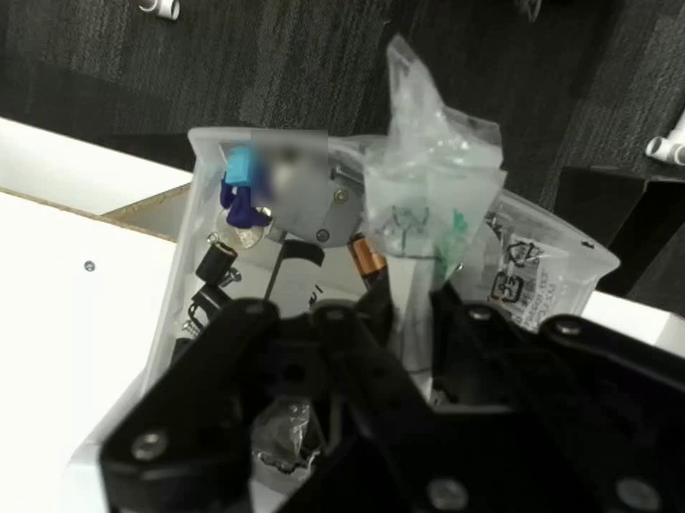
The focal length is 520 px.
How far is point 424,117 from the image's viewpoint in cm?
14.5

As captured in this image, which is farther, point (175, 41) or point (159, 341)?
point (175, 41)

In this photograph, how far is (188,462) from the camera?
8.1cm

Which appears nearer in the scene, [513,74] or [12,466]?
[12,466]

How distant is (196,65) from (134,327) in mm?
869

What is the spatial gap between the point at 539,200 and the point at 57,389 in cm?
103.3

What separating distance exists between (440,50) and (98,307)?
3.056ft

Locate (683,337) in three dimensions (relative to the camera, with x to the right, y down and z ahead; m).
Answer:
(0.402, 0.096, 0.643)

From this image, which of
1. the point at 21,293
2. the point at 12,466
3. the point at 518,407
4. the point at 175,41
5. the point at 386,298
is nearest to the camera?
the point at 518,407

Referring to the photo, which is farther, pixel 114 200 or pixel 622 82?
pixel 622 82

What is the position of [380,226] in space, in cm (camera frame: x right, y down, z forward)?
(1.1, -0.8, 14.9)

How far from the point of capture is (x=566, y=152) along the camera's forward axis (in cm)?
113.1

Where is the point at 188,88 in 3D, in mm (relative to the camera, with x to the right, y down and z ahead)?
(-328, -357, 1095)

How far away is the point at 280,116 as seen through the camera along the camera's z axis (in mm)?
1109

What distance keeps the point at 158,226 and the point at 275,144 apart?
0.29m

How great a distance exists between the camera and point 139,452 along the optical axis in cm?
8.0

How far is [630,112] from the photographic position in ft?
3.65

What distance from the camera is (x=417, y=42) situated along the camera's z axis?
107.5 centimetres

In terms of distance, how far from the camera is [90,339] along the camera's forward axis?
361 millimetres

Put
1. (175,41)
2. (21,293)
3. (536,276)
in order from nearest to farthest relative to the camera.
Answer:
(536,276) < (21,293) < (175,41)

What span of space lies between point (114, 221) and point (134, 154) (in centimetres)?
32.3

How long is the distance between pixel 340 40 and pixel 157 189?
1.990 feet

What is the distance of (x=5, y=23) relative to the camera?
1.06 metres
